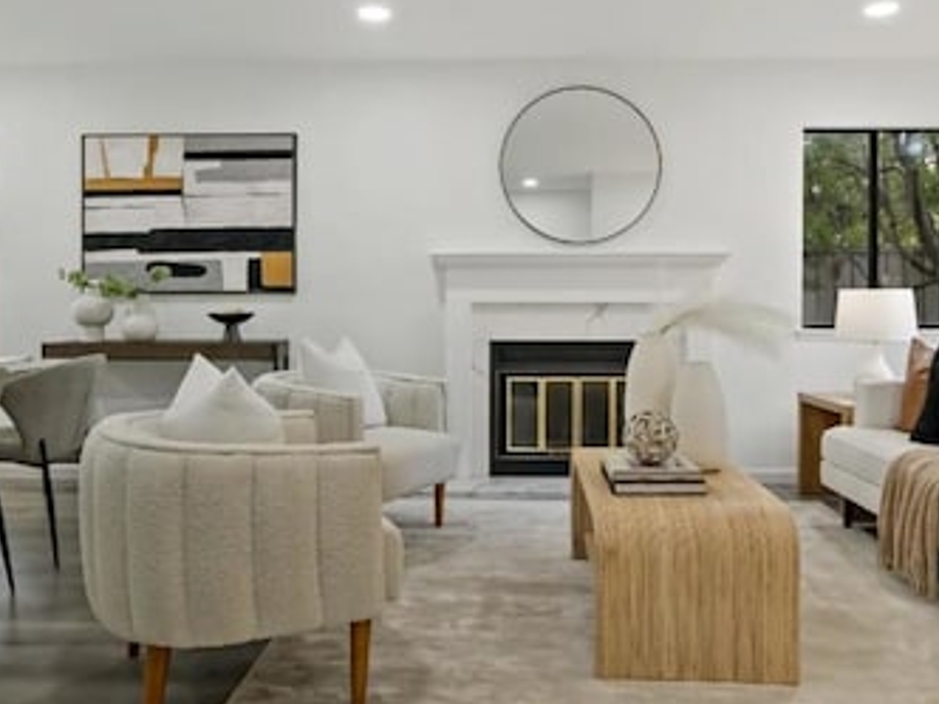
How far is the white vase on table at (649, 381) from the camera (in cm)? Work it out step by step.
Endpoints: (646, 333), (631, 419)
True size ≈ 31.6 cm
Size in pixels = √((646 − 631)² + (419 − 333)²) = 87 px
Focal length ≈ 930 px
Distance = focal length × true size / size in pixels = 930 × 31.6 / 87 = 337.8 cm
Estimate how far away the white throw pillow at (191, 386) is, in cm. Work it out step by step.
Endpoints: (201, 353), (171, 413)
True size ≈ 21.4 cm
Size in pixels = √((201 − 171)² + (413 − 353)²) = 67 px
Distance = focal length × true size / size in pixels = 930 × 21.4 / 67 = 297.0 cm
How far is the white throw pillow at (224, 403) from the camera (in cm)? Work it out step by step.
Endpoints: (160, 422), (282, 422)
True size ≈ 32.1 cm
Size in pixels = 282 − 160 = 122 px
Distance = focal length × true size / size in pixels = 930 × 32.1 / 122 = 244.7 cm
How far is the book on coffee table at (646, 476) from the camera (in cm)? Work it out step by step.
Endpoints: (602, 472), (704, 472)
True size ≈ 32.5 cm
Size in pixels = 704 − 602 = 102 px
Distance = focal length × true size / size in pixels = 930 × 32.5 / 102 = 296.3 cm
